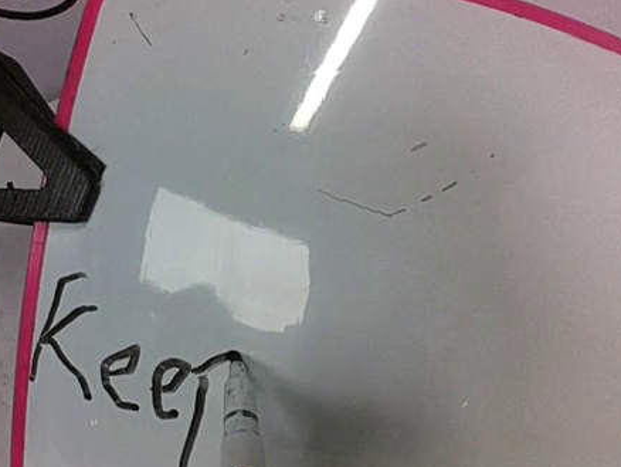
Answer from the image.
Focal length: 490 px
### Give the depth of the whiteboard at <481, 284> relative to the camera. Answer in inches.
5.1

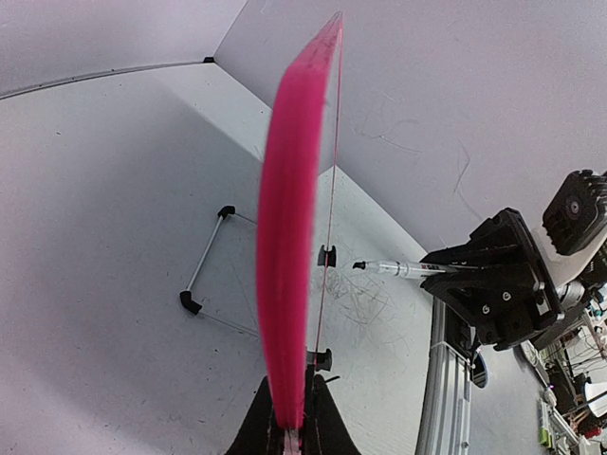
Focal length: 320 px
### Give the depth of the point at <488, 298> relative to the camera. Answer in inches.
7.9

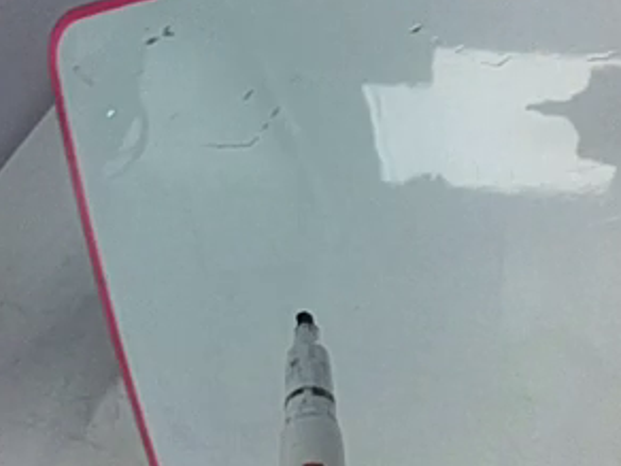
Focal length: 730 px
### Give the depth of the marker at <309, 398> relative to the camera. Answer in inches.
4.7

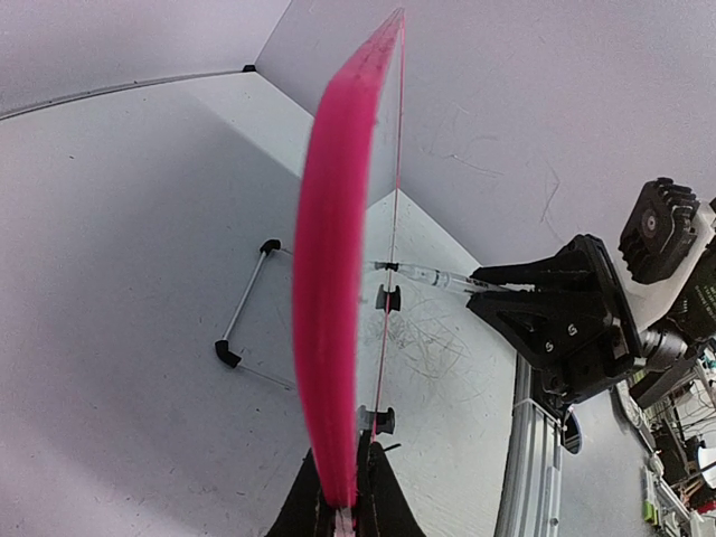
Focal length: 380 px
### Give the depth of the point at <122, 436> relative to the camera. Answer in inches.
8.2

